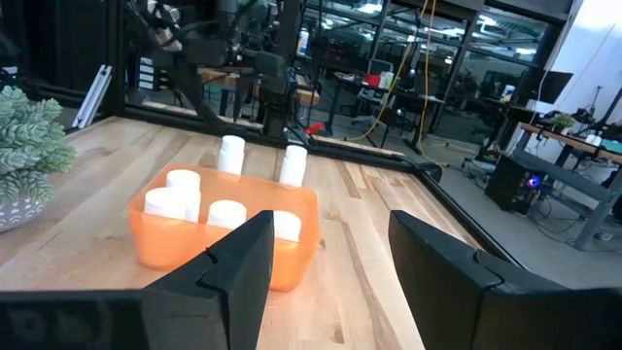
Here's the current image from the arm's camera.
Input: From the wrist camera view, how far is the orange basket at x=171, y=239 from the fingertips?
Output: 9.2 in
Input: Where does the bottle at x=231, y=149 sit laterally compared with the fingertips?
Output: 5.4 in to the left
Input: how far ahead of the gripper tips is the bottle at x=231, y=149 along its axis
Output: 15.9 in
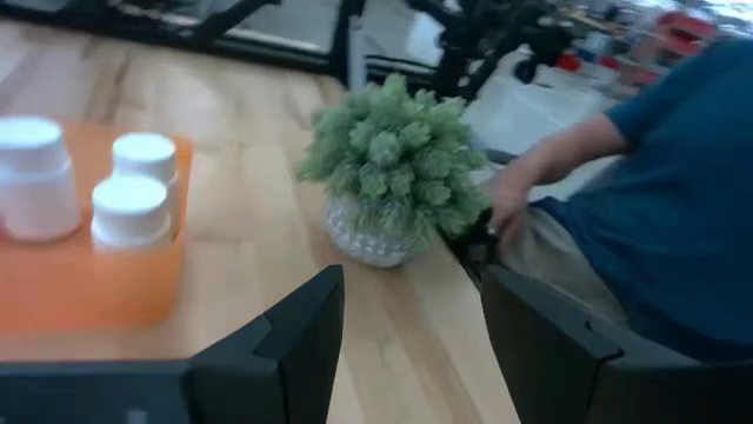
Input: From the wrist camera view, how far is the orange basket at x=72, y=289 from the fingertips?
Output: 8.3 in
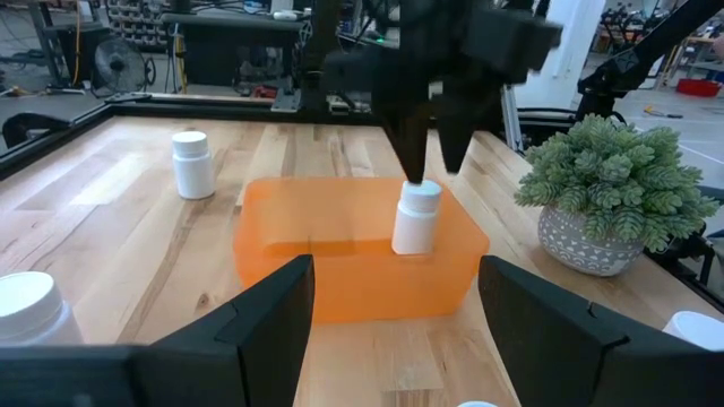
Input: From the wrist camera view, how far is the cap at x=31, y=300 from the fingertips?
Output: 8.2 in
